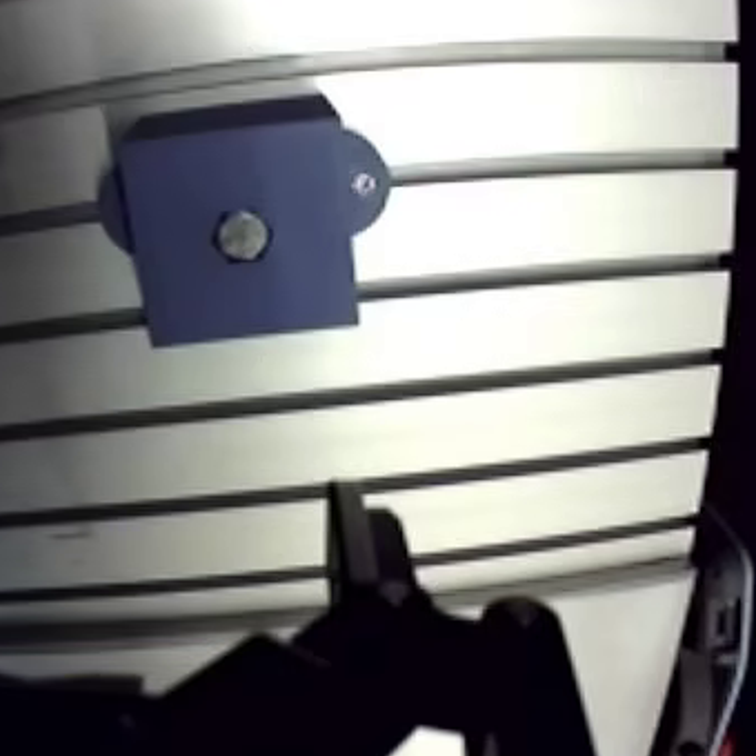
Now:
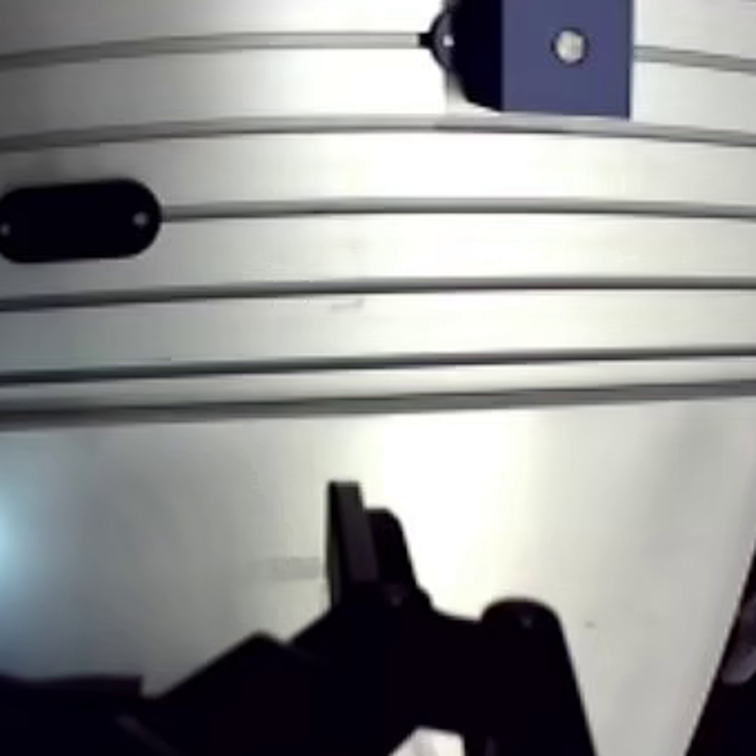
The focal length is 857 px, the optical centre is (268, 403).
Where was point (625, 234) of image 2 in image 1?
[428, 420]
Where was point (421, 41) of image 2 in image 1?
[88, 213]
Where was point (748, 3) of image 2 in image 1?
[600, 69]
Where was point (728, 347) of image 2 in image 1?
[598, 530]
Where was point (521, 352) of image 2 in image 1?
[304, 566]
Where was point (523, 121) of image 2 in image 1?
hidden
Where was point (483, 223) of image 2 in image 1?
[221, 430]
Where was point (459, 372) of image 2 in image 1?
[227, 593]
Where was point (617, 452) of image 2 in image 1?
hidden
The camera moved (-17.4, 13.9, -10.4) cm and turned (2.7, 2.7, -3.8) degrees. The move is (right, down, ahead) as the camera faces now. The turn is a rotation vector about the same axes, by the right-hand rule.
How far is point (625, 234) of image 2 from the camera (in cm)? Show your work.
Same point in image 1: (428, 420)
Lens distortion: too large to triangulate
Estimated depth: about 50.6 cm
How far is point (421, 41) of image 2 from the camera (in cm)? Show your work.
Same point in image 1: (88, 213)
Lens distortion: too large to triangulate
Estimated depth: about 46.0 cm
